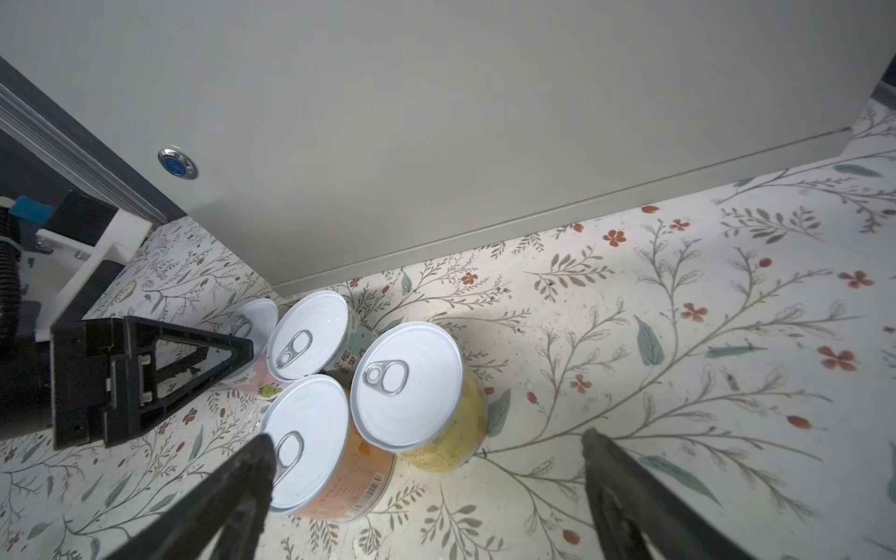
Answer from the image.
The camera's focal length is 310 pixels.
Give the depth of the yellow can at pixel column 418, row 399 relative to the camera. Roughly is fine.
approx. 7 inches

